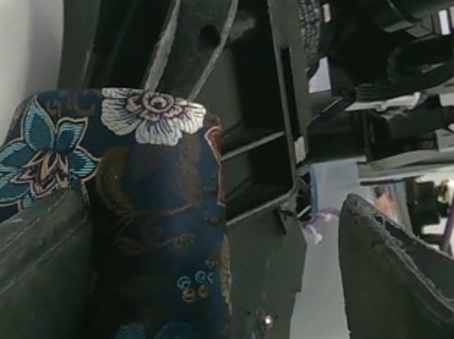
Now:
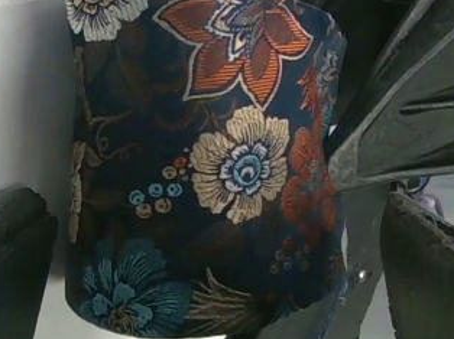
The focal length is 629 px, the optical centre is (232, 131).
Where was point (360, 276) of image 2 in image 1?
[267, 322]
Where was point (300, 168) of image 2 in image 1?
moved
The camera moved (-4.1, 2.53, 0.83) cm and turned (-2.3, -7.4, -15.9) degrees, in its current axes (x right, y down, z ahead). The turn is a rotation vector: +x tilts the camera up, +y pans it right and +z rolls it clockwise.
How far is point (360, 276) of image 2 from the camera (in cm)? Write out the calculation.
In image 1: (267, 322)
Lens distortion: small
Corrected for the turn = (267, 322) rotated by (2.3, 7.4, 15.9) degrees = (297, 310)
Parallax in x = 297 - 360 = -63 px
Pixels from centre = 297 - 232 = 65 px
Depth = (focal length * move right - pixels from centre * move ahead) / parallax = (629 * (-4.1) - 65 * 0.83) / (-63) = (-2578.9 - 53.95) / (-63) = -2632.85 / (-63) = 41.8 cm
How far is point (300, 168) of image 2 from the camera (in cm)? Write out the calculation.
In image 1: it moved, so can't triangulate
Depth by eye ~ 13.9 cm
